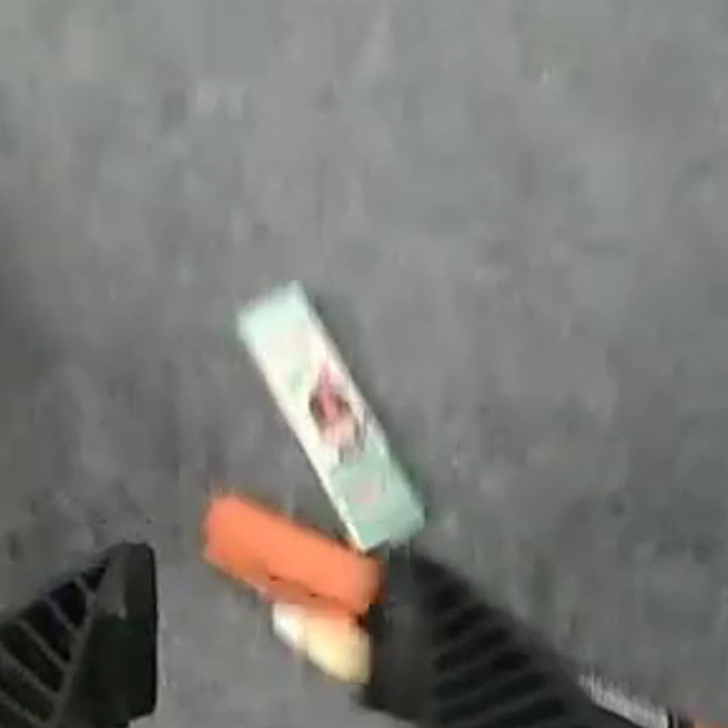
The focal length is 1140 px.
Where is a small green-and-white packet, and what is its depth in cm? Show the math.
Position in the image: (329, 418)
Opposite edges: (296, 438), (365, 400)
Apparent size = √((365 - 296)² + (438 - 400)²) = 79 px
Physical size ≈ 1.7 cm
Depth = focal length × physical size / apparent size = 1140 × 1.7 / 79 = 24.5 cm
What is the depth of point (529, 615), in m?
0.259
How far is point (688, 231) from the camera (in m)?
0.287
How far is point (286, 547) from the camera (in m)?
0.245
